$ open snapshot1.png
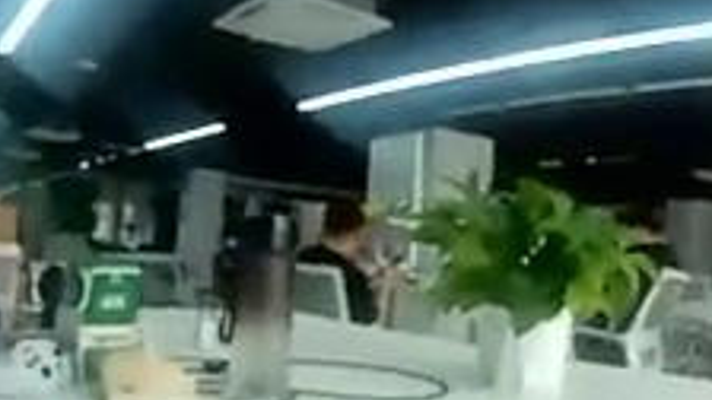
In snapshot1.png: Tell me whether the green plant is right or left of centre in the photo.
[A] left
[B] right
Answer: [B] right
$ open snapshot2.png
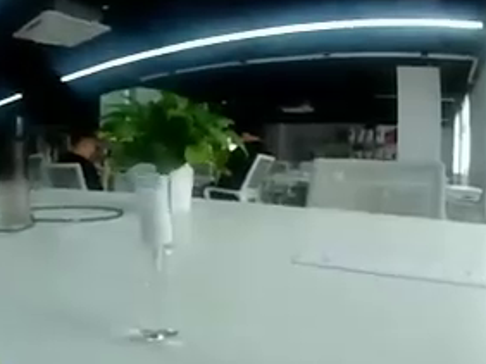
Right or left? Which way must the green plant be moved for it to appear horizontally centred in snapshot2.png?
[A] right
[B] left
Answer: [A] right
